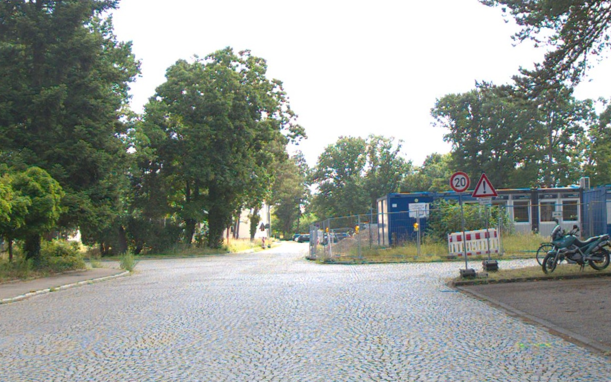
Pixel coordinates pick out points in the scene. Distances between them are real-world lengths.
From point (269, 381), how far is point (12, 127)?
3220cm

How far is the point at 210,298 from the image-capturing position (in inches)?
784

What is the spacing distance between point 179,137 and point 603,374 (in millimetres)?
71639

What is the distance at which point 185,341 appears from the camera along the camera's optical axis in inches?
473

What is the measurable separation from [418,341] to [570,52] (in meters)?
17.8

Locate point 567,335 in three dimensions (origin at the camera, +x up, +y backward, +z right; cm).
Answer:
(-206, -1248, 392)

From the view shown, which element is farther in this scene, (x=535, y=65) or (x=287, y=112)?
(x=287, y=112)

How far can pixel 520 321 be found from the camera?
1443 centimetres

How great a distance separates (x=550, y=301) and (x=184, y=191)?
64142 mm

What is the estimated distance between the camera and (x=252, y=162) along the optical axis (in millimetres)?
74119

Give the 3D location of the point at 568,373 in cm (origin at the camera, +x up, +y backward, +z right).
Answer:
(-189, -907, 286)

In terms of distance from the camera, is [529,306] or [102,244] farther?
[102,244]

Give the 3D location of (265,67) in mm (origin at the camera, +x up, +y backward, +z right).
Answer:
(10779, -78473, -3640)

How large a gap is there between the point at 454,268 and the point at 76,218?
1600 cm

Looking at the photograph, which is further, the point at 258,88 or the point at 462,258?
the point at 258,88

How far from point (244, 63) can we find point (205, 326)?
63.3 meters

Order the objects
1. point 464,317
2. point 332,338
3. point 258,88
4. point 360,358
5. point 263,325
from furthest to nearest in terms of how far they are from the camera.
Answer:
point 258,88 → point 464,317 → point 263,325 → point 332,338 → point 360,358

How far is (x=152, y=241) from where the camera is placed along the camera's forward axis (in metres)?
71.4

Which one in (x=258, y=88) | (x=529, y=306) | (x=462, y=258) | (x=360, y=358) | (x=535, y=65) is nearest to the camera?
(x=360, y=358)

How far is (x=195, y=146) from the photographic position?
71975 millimetres

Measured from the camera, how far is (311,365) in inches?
381

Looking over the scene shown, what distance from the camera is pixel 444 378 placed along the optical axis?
8742mm

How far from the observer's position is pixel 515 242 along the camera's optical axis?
3647 centimetres
